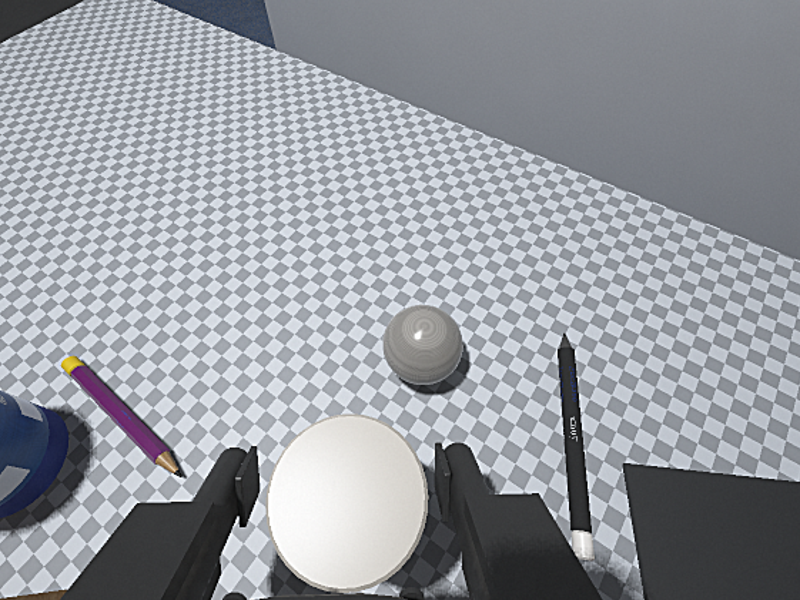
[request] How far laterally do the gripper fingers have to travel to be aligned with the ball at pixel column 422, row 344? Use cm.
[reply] 3.5 centimetres to the right.
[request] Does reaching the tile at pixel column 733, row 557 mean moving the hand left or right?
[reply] Right.
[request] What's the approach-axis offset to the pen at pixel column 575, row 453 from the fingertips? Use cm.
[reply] 3.9 centimetres.
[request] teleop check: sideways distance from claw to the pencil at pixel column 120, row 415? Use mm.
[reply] 125 millimetres to the left.
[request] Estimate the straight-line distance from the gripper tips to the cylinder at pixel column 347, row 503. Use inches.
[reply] 1.2 inches.
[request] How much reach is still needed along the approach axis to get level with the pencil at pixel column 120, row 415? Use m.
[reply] 0.065 metres.
